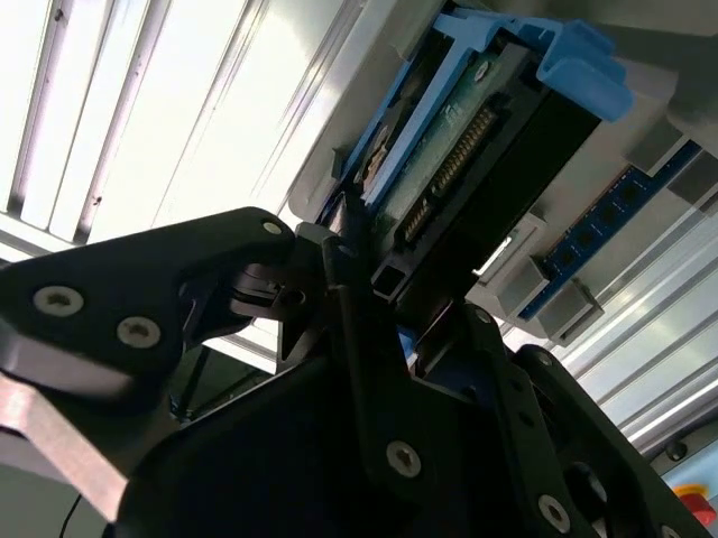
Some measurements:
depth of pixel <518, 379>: 9.6 cm
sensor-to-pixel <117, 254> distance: 7.9 cm
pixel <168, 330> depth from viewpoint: 7.0 cm
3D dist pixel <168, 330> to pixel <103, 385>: 1.2 cm
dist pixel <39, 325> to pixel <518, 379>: 8.8 cm
